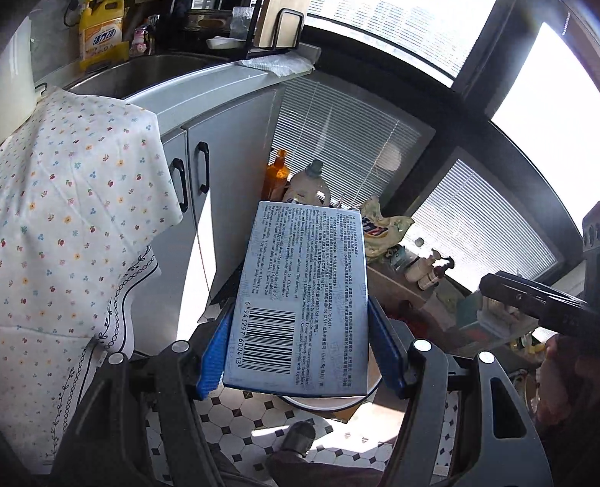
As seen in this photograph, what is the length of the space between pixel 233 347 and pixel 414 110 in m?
0.696

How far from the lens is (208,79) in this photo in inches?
11.91

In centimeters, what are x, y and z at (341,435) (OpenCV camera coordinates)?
(18.7, 86.2, 78.2)

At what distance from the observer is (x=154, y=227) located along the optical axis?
0.981 ft

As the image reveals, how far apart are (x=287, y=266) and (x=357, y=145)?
2.251 ft

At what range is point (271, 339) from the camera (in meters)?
0.099

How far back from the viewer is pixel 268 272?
0.384ft

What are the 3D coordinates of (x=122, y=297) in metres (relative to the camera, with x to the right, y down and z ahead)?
(-0.308, 0.096, 0.316)

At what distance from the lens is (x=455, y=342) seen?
952mm

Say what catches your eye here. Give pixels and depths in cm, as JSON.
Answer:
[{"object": "flat blue medicine box", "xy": [300, 298], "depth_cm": 11.1}]

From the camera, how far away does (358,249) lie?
12.6 centimetres

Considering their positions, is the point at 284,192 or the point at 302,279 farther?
the point at 284,192

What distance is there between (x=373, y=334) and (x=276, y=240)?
0.230ft

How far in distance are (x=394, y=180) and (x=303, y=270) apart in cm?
71.2

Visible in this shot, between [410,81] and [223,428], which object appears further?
[223,428]

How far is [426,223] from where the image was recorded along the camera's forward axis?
0.767 m

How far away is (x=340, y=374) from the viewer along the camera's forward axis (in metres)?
0.091

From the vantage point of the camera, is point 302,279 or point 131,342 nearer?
point 302,279
